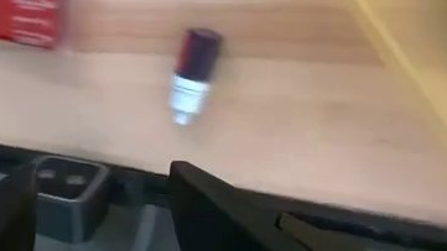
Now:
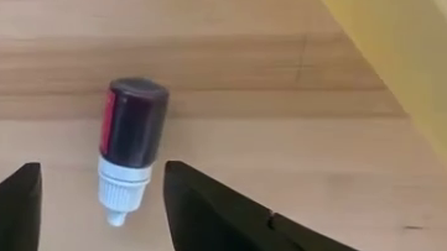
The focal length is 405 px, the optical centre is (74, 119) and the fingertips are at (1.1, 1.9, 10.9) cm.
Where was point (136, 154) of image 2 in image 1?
[198, 73]
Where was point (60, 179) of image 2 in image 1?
[144, 94]
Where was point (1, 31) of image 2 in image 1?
out of view
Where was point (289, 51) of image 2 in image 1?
[309, 16]
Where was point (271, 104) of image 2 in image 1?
[294, 50]
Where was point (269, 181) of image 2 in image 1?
[286, 103]
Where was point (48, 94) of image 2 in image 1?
[145, 36]
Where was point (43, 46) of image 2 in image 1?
[144, 5]
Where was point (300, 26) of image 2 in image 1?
[318, 0]
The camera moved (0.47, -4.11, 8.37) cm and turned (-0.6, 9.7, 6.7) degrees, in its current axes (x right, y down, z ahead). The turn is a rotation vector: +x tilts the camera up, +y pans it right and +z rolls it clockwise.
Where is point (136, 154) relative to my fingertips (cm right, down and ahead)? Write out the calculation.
Match in image 1: (198, 73)
Lens distortion: small
Corrected for the turn = (198, 73) rotated by (0.6, -9.7, -6.7) degrees = (120, 61)
Shift in y = 61 − 154 = -93 px
Pixels from centre = 61 − 119 = -58 px
Depth = (focal length × move down − pixels from centre × move ahead) / shift = (405 × (-4.11) − (-58) × 8.37) / (-93) = (-1664.55 − (-485.46)) / (-93) = -1179.09 / (-93) = 12.7 cm
Right of the camera = (x − centre x) × depth / focal length = (136 − 74) × 12.7 / 405 = 1.9 cm
Down from the camera = (y − centre y) × depth / focal length = (154 − 119) × 12.7 / 405 = 1.1 cm
From the fingertips = (right, down, depth) − fingertips = (1.9, 1.1, 12.7) − (1.1, 1.9, 10.9) = (0.8, -0.8, 1.8) cm
Is that point where the fingertips would close? no
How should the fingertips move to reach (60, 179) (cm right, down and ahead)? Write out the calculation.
Match in image 1: (144, 94)
Lens distortion: small
Corrected for the turn = (144, 94) rotated by (0.6, -9.7, -6.7) degrees = (71, 86)
Shift in y = 86 − 179 = -93 px
Pixels from centre = 86 − 119 = -33 px
Depth = (focal length × move down − pixels from centre × move ahead) / shift = (405 × (-4.11) − (-33) × 8.37) / (-93) = (-1664.55 − (-276.21)) / (-93) = -1388.34 / (-93) = 14.9 cm
Right of the camera = (x − centre x) × depth / focal length = (60 − 74) × 14.9 / 405 = -0.5 cm
Down from the camera = (y − centre y) × depth / focal length = (179 − 119) × 14.9 / 405 = 2.2 cm
From the fingertips = (right, down, depth) − fingertips = (-0.5, 2.2, 14.9) − (1.1, 1.9, 10.9) = (-1.6, 0.3, 4.0) cm
Is that point where the fingertips would close? no
